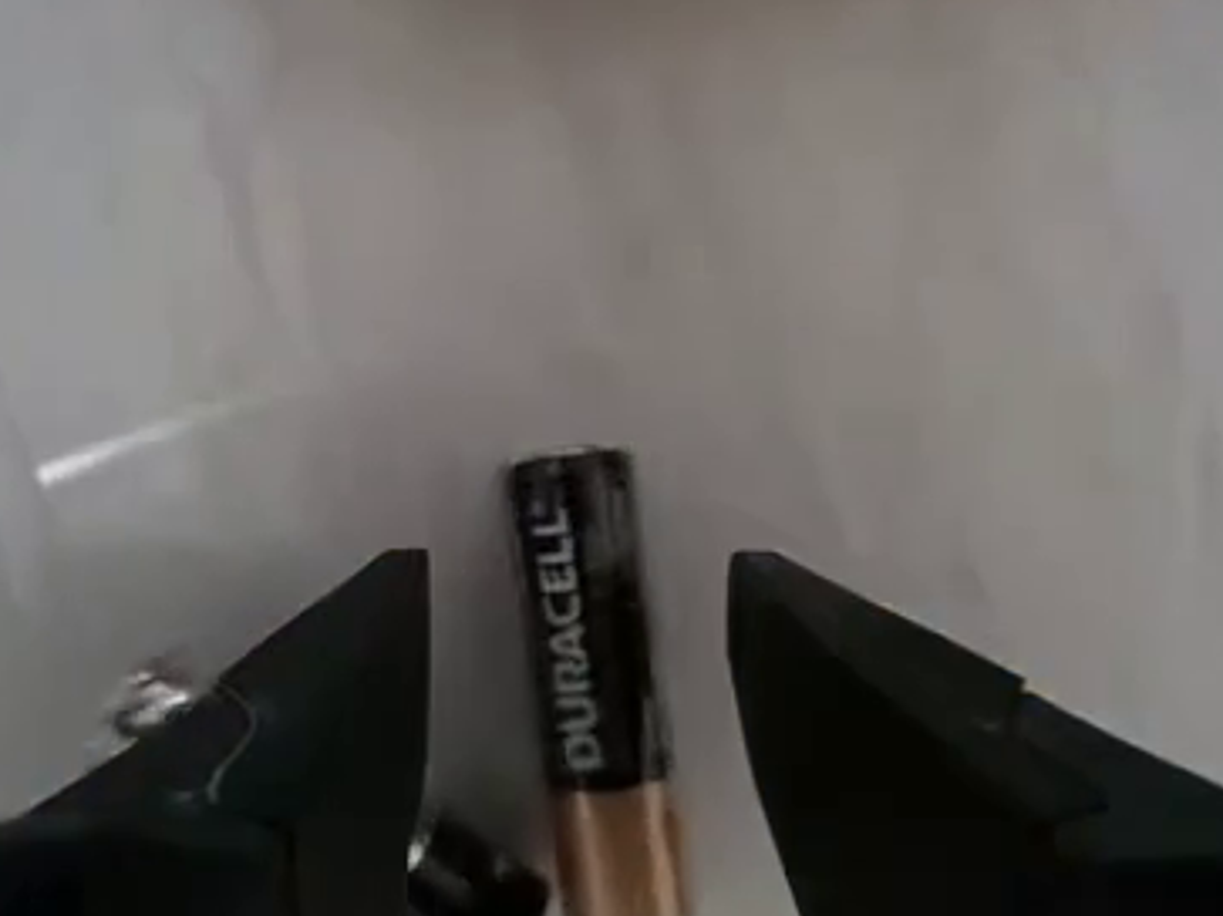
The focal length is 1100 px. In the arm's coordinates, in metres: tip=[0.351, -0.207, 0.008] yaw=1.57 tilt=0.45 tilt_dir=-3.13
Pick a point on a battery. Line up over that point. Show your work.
Battery: pixel (571, 486)
Where the gripper would land: (576, 590)
Error right in the picture ~ 0.000 m
Error up in the picture ~ 0.010 m
Picture right, in the arm's axes = (cos(yaw), sin(yaw)) = (cos(1.57), sin(1.57)) = (0.001, 1.000)
Picture up, in the arm's axes = (-sin(yaw), cos(yaw)) = (-1.000, 0.001)
Move = error right * picture right + error up * picture up = 0.000 * (0.001, 1.000) + 0.010 * (-1.000, 0.001) = (-0.010, 0.000) m
Target = tip + move = (0.351, -0.207) + (-0.010, 0.000) = (0.341, -0.207) m
Length of the move = sqrt((-0.010)**2 + 0.000**2) = 0.010 m
Lined up before moving (within 0.02 m)? 0.010 < 0.02, so yes
